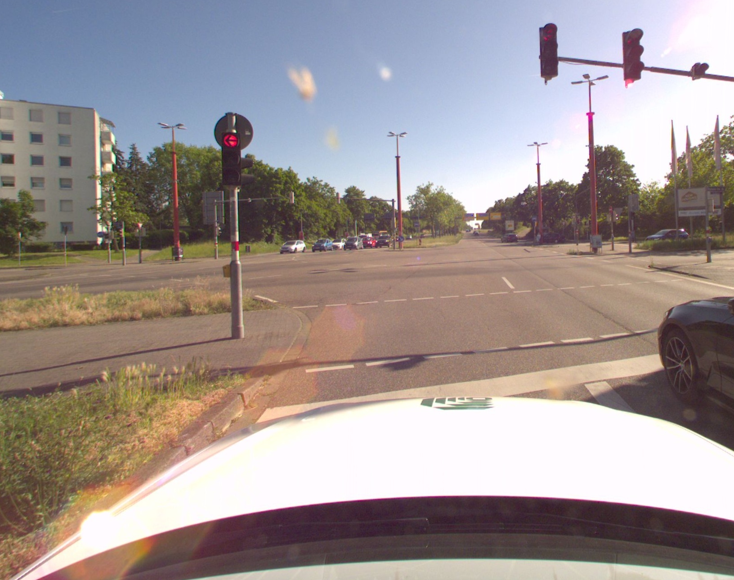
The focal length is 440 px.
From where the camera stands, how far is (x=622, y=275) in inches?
538

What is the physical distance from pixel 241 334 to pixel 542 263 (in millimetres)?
16364

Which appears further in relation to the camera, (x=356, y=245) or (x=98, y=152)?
(x=98, y=152)

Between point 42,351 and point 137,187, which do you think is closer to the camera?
point 42,351

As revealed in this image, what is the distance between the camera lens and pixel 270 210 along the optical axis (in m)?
66.0

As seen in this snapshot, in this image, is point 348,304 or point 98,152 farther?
point 98,152

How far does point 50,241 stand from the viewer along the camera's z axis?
6301 centimetres

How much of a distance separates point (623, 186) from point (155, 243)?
64079mm

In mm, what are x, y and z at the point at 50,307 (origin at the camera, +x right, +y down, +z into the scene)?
(-6233, 243, 10414)

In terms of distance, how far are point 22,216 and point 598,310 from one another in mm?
58420

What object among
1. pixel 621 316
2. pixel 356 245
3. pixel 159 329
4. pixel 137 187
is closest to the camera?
pixel 621 316

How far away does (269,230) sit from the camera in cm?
6866

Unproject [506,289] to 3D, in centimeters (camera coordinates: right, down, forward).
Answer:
(391, 2, 1166)

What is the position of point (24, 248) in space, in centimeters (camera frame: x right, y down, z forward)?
(-4063, -555, 6239)

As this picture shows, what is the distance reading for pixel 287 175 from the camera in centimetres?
6775

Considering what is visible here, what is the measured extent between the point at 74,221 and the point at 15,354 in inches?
2560

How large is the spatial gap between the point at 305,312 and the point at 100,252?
2172 inches

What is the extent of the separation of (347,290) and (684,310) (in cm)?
998

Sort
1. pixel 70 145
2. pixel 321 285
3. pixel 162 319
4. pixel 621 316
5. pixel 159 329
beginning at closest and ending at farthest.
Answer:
pixel 621 316 → pixel 159 329 → pixel 162 319 → pixel 321 285 → pixel 70 145

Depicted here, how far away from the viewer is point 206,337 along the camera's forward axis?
25.0 feet

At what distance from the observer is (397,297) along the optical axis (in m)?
11.2

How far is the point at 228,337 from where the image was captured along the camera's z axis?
7.54 m

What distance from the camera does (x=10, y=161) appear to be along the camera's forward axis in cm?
6353
